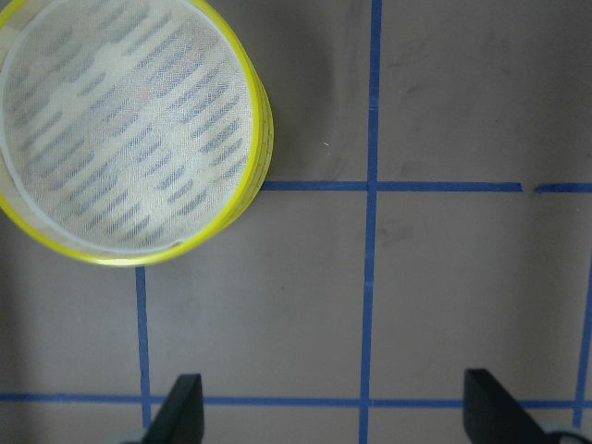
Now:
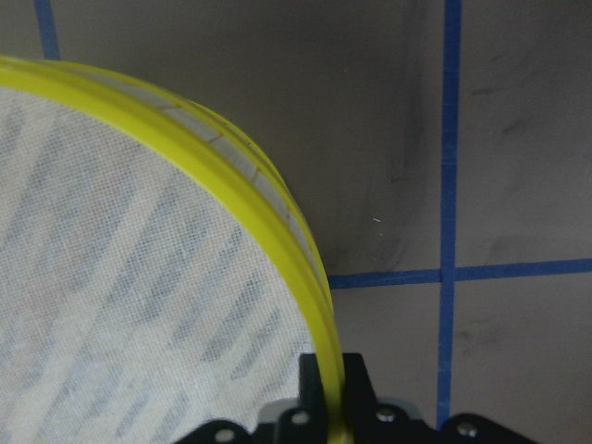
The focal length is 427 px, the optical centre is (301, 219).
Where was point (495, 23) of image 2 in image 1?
[402, 23]
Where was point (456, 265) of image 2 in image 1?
[378, 180]
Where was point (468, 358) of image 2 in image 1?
[385, 249]
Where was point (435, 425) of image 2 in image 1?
[362, 299]
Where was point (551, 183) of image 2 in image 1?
[439, 127]
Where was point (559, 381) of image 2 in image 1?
[449, 271]
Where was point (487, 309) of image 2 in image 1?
[398, 213]
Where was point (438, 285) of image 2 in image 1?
[366, 193]
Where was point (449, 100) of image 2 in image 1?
[374, 68]
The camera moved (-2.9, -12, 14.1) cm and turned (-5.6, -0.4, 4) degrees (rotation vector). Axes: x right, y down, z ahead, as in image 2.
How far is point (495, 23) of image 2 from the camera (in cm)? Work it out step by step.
Match in image 1: (402, 23)
Lens distortion: small
With the camera's turn undone = (402, 23) rotated by (5.6, 0.4, -4) degrees = (394, -38)
Parallax in x = 394 − 495 = -101 px
Pixels from centre = 394 − 301 = 93 px
Depth = (focal length × move right − pixels from centre × move ahead) / parallax = (427 × (-2.9) − 93 × 14.1) / (-101) = (-1238.3 − 1311.3) / (-101) = -2549.6 / (-101) = 25.2 cm
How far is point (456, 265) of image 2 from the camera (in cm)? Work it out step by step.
Match in image 1: (378, 180)
Lens distortion: small
With the camera's turn undone = (378, 180) rotated by (5.6, 0.4, -4) degrees = (378, 132)
Parallax in y = 132 − 265 = -133 px
Pixels from centre = 132 − 219 = -87 px
Depth = (focal length × move down − pixels from centre × move ahead) / parallax = (427 × (-12) − (-87) × 14.1) / (-133) = (-5124 − (-1226.7)) / (-133) = -3897.3 / (-133) = 29.3 cm
